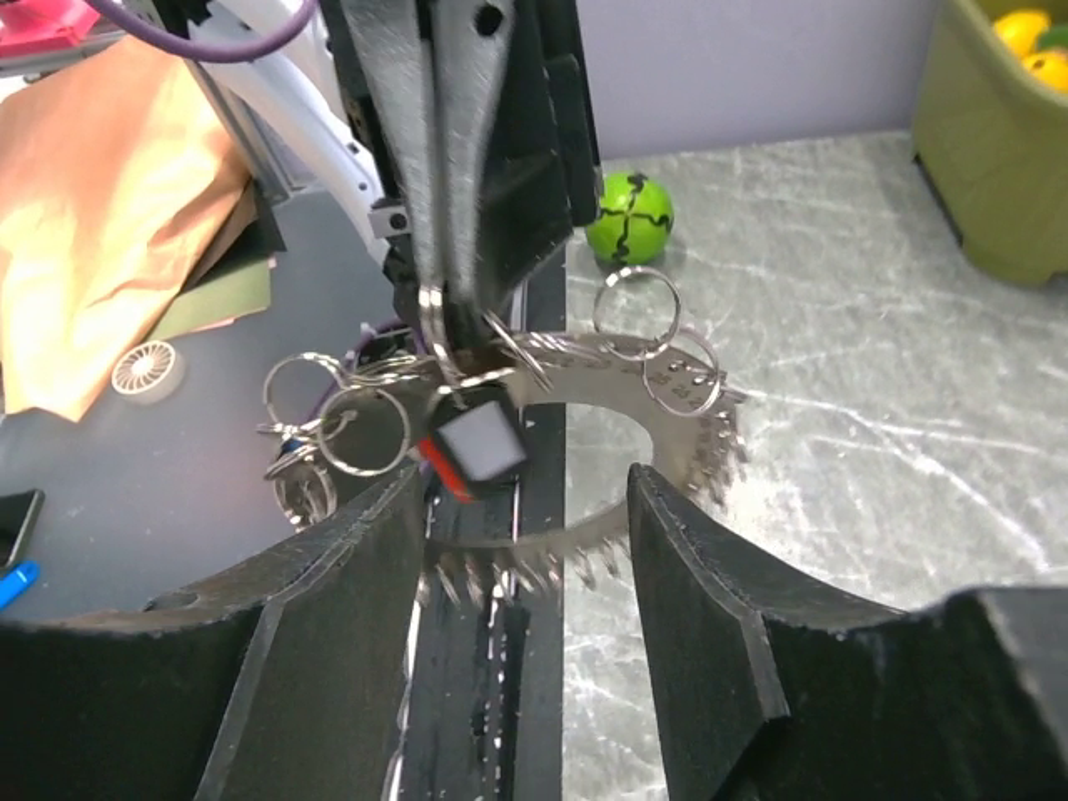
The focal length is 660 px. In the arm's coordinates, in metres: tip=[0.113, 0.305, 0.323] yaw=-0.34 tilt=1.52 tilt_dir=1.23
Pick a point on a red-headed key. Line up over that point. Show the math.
Red-headed key: pixel (471, 453)
Where the gripper would land: (610, 732)
Gap right in the picture ≈ -0.013 m
Gap up in the picture ≈ 0.006 m
Picture right, in the arm's axes = (cos(yaw), sin(yaw)) = (cos(-0.34), sin(-0.34)) = (0.943, -0.333)
Picture up, in the arm's axes = (-sin(yaw), cos(yaw)) = (0.333, 0.943)
Move = gap right · picture right + gap up · picture up = -0.013 · (0.943, -0.333) + 0.006 · (0.333, 0.943) = (-0.010, 0.010) m
Target = tip + move = (0.113, 0.305) + (-0.010, 0.010) = (0.103, 0.315) m
Length of the move = √((-0.010)² + 0.010²) = 0.014 m
Lined up before moving (within 0.02 m)? 0.014 < 0.02, so yes
